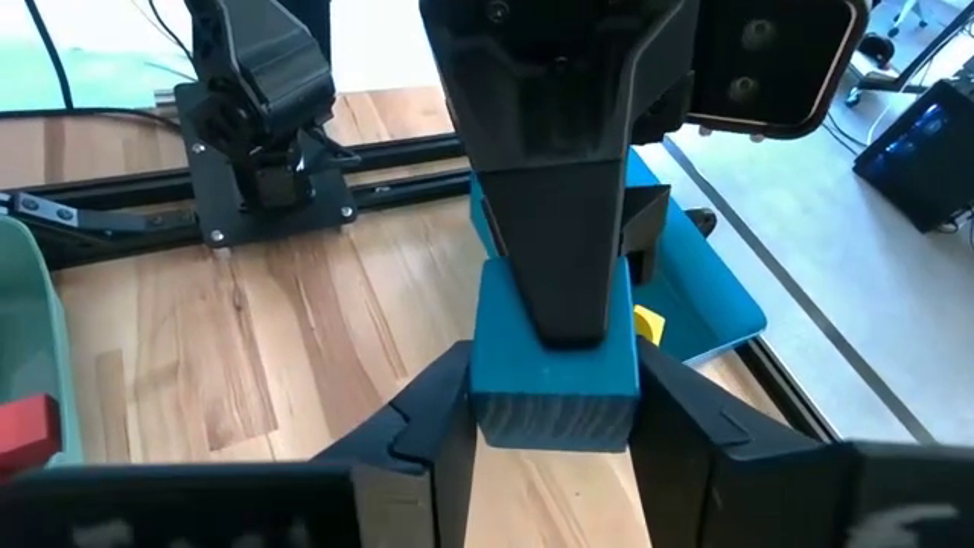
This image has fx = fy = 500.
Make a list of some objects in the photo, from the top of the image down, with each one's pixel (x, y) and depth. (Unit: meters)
- blue plastic tray: [706, 311], 0.480 m
- green plastic bin: [34, 343], 0.342 m
- red block: [29, 426], 0.287 m

